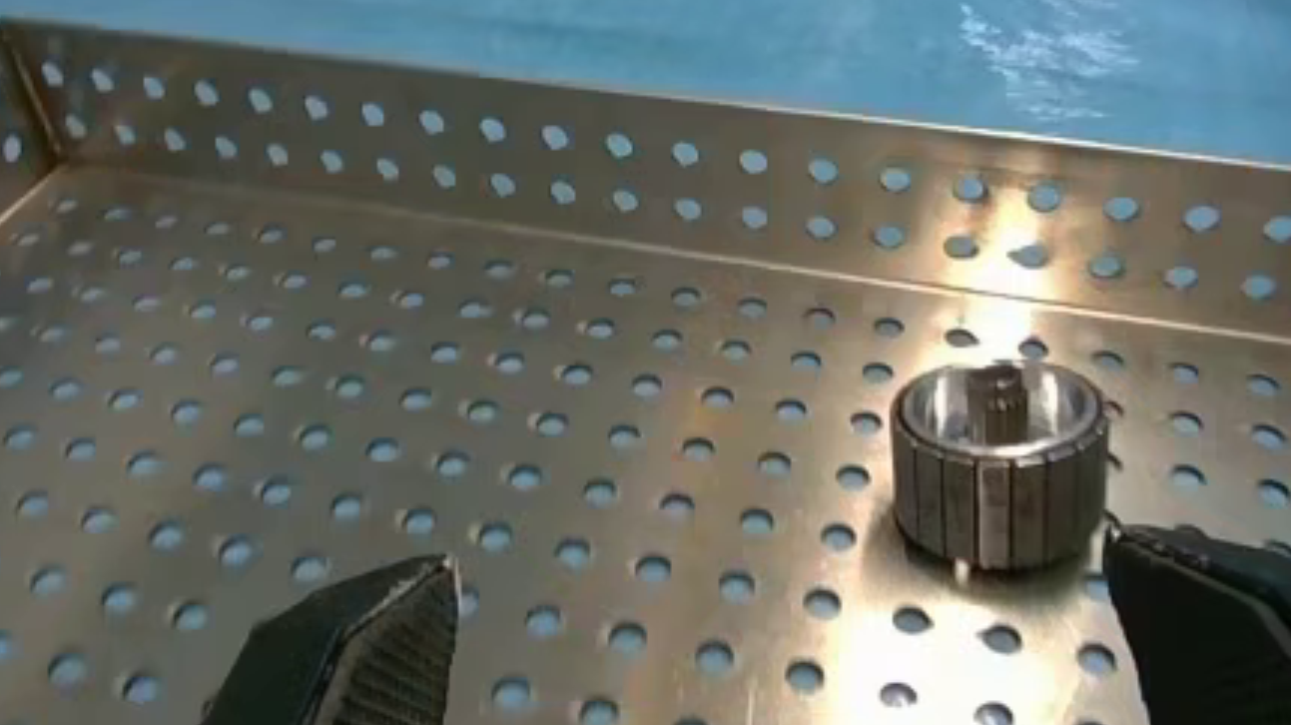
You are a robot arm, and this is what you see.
Q1. If I'm looking through this camera, how far away is the roller? (Unit: cm) Use a full sentence.
A1. The roller appears at a camera distance of 20.0 cm.

Q2. In this image, is the roller narrower than 2.1 cm?
A2. No

